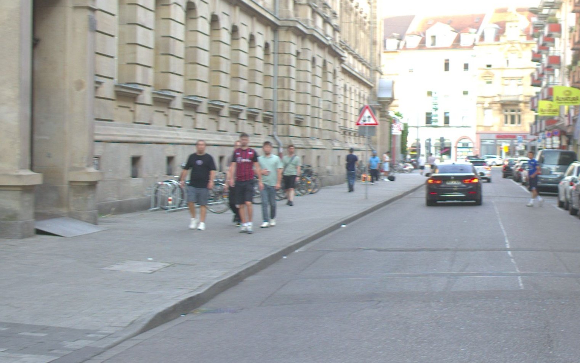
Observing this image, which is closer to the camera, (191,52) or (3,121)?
(3,121)

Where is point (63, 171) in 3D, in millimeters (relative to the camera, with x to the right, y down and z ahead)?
(-3949, -177, 22888)

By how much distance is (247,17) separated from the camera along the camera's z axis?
4310 centimetres

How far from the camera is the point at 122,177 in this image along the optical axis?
27.9 meters

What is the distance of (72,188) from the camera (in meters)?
22.9

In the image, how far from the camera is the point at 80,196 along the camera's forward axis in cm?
2302

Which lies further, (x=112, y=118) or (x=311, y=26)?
(x=311, y=26)

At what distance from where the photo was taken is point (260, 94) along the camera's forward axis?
156 ft

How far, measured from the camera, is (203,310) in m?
14.2

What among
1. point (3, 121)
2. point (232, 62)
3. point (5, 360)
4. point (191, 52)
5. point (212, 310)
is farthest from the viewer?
point (232, 62)

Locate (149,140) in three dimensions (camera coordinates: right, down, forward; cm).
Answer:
(-322, -94, 3007)

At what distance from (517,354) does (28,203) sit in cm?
1100

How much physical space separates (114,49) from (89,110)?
5.20m

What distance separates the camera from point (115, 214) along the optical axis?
26900 millimetres

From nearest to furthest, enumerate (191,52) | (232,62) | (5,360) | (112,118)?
(5,360) < (112,118) < (191,52) < (232,62)

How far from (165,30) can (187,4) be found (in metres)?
1.24

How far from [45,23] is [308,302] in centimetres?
1023

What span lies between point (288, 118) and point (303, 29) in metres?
3.52

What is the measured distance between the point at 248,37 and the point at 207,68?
6.84 meters

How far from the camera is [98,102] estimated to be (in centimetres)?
2313

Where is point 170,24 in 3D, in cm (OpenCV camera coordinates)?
(-311, -406, 3407)

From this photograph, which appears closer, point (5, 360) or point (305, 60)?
point (5, 360)

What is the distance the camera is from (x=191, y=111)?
35.3 m
